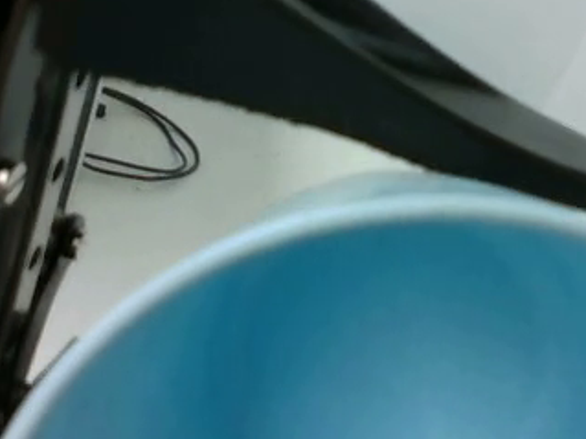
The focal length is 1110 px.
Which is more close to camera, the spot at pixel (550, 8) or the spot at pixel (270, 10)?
spot at pixel (270, 10)

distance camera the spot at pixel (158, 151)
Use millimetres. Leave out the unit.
862

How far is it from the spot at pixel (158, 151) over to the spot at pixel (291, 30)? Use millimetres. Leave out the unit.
747

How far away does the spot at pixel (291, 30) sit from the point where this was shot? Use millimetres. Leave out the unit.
122

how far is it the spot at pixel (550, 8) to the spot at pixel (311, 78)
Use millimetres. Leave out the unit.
850

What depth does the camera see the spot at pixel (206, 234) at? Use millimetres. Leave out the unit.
829

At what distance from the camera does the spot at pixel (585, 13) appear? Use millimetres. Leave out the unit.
930

